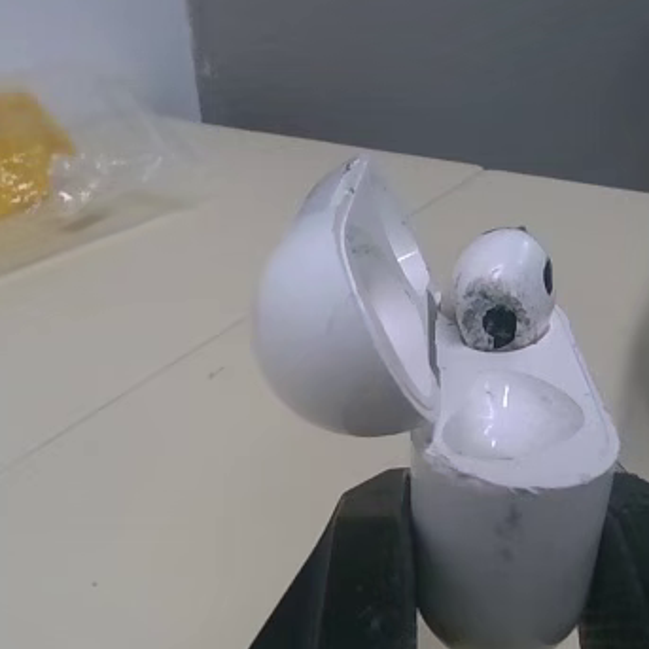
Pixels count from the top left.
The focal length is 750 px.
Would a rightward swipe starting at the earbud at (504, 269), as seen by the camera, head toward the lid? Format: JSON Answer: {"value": "no"}
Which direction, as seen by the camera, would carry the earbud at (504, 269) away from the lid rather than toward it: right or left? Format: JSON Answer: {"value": "right"}
